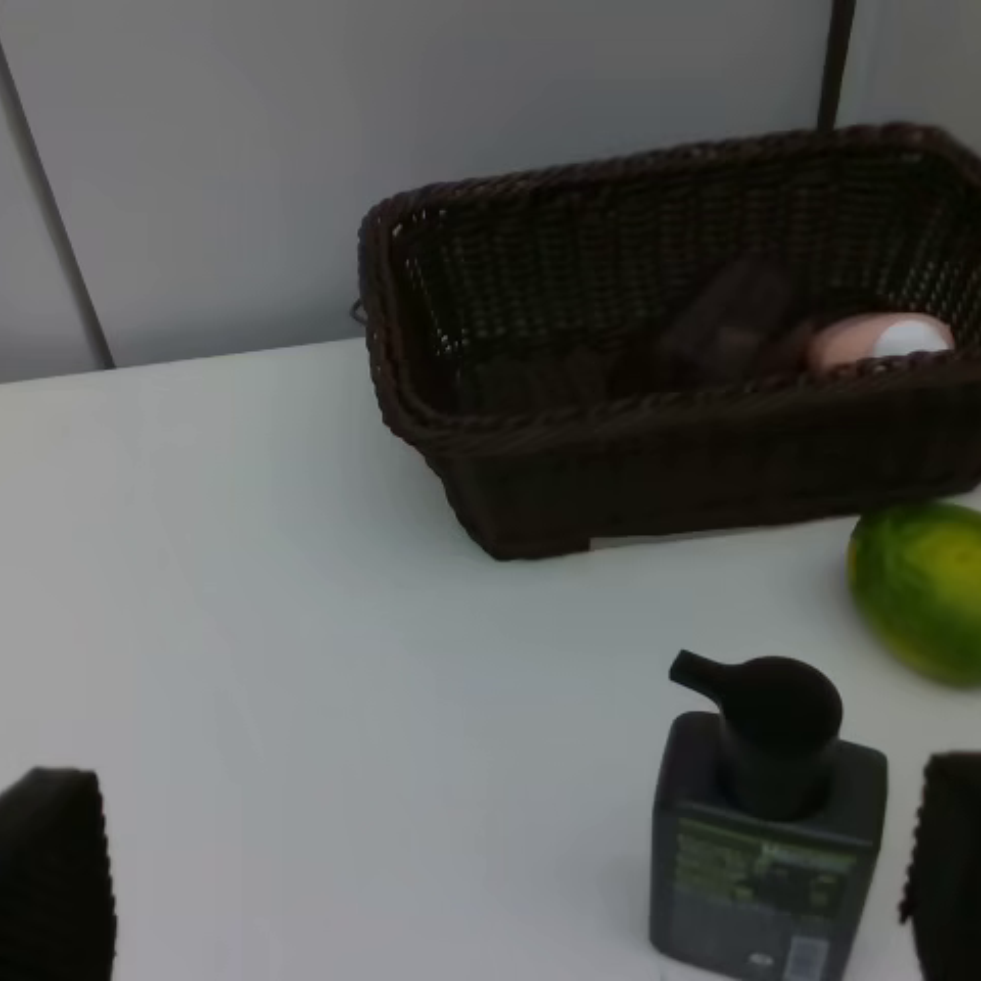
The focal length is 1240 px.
Operator: Moving the lime which way, left or right, would make it less off-centre in the picture?
Robot: Left.
Operator: To tow the dark bottle at (771, 808) toward the nearer side edge of the picture, do you pull it left?
Robot: No.
Operator: If your eyes travel up the frame, which of the lime or the dark bottle at (771, 808) is the final one they meet?
Robot: The lime.
Operator: If a vertical line swept across the image from left to right, which would it hit last: the lime or the dark bottle at (771, 808)?
Robot: The lime.
Operator: In top-left-origin pixel coordinates, is the y of the lime minus the y of the dark bottle at (771, 808) positive or negative?
Robot: Negative.
